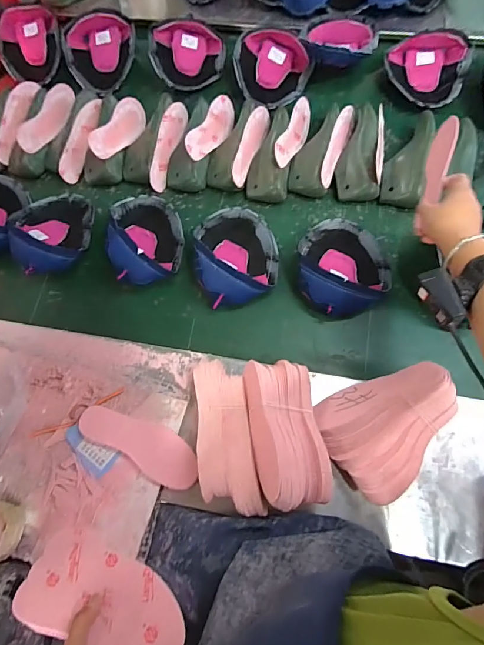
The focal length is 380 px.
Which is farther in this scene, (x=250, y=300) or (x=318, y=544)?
(x=250, y=300)

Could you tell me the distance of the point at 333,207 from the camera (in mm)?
760

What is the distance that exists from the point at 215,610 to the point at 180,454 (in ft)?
0.69

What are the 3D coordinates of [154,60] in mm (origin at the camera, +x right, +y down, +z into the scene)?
(-192, -571, 863)

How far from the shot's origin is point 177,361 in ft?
2.08

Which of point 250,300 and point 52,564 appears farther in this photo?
point 250,300

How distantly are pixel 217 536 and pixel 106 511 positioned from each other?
0.17 m

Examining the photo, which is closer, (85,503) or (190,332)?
(85,503)

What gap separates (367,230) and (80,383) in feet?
1.91

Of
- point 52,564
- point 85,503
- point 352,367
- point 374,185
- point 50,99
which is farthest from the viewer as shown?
point 50,99

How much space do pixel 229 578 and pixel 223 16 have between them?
114.1 centimetres

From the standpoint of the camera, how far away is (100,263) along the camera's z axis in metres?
0.73

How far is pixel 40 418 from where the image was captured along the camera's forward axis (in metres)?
0.59

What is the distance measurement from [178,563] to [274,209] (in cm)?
62.9

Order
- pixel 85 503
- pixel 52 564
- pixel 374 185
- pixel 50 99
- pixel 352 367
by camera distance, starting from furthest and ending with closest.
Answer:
pixel 50 99, pixel 374 185, pixel 352 367, pixel 85 503, pixel 52 564

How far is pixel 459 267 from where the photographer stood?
0.47 metres

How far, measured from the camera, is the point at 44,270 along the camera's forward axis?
2.263 ft

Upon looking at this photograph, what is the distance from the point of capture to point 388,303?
0.69m

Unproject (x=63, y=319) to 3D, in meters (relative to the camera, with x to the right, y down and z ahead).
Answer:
(-0.329, -0.004, 0.692)

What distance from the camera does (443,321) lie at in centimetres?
43.6

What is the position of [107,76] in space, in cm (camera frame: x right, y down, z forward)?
(-30.0, -54.7, 87.2)

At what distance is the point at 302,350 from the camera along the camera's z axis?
659mm

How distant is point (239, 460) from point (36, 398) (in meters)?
0.34
